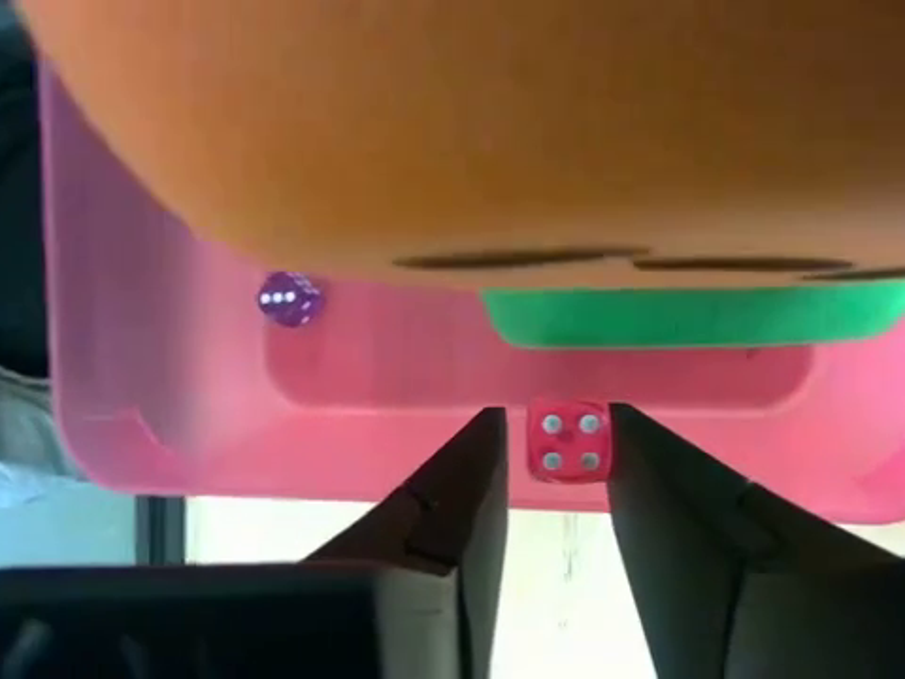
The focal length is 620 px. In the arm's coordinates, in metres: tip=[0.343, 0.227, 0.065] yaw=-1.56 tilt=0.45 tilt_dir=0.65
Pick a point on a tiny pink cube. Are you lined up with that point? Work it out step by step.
Tiny pink cube: at (566, 440)
Going straight down, the gripper lands at: (568, 441)
Gap right in the image ≈ 0.001 m
Gap up in the image ≈ 0.001 m
Image right, in the arm's axes = (cos(yaw), sin(yaw)) = (cos(-1.56), sin(-1.56)) = (0.011, -1.000)
Image up, in the arm's axes = (-sin(yaw), cos(yaw)) = (1.000, 0.011)
Move = gap right × image right + gap up × image up = 0.001 × (0.011, -1.000) + 0.001 × (1.000, 0.011) = (0.001, -0.001) m
Goal = tip + move = (0.343, 0.227) + (0.001, -0.001) = (0.344, 0.226) m
Distance to move = √(0.001² + (-0.001)²) = 0.001 m
Lined up (within 0.02 m)? 0.001 < 0.02, so yes
